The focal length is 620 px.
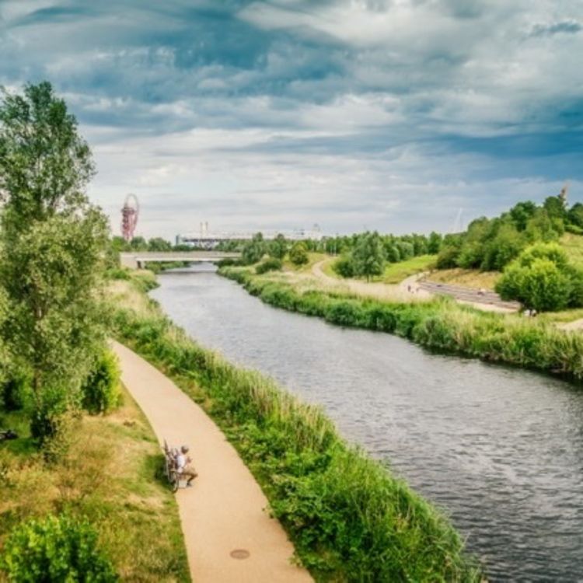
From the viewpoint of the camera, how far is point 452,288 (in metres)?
74.2

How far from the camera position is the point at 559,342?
3434cm

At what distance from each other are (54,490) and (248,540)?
5.01 meters

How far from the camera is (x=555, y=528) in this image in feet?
51.8

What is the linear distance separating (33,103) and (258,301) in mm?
54947

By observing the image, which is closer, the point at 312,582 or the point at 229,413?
the point at 312,582

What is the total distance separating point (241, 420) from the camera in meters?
21.0

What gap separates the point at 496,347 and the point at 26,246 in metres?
29.1

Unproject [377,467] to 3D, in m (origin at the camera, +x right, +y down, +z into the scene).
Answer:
(2.32, 4.77, 16.67)

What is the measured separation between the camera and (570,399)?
28078 mm

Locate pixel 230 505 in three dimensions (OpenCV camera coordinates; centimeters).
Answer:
(-144, 506, 1455)

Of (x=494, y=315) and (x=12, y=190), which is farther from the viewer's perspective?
(x=494, y=315)

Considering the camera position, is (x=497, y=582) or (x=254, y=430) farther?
(x=254, y=430)

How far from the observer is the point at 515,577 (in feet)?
44.1

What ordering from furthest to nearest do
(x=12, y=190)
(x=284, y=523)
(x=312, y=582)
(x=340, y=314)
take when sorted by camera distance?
(x=340, y=314) > (x=12, y=190) > (x=284, y=523) > (x=312, y=582)

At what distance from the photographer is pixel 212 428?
2055 cm

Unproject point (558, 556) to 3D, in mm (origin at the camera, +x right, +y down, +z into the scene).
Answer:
(6238, 6184, 14391)

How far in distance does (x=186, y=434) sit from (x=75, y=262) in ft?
21.3

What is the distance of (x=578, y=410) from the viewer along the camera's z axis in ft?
86.9

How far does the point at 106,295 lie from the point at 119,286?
1853 inches

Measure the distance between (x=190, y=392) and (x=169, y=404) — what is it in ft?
6.95

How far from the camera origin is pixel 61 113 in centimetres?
1762

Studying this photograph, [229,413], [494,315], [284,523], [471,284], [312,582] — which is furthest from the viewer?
[471,284]
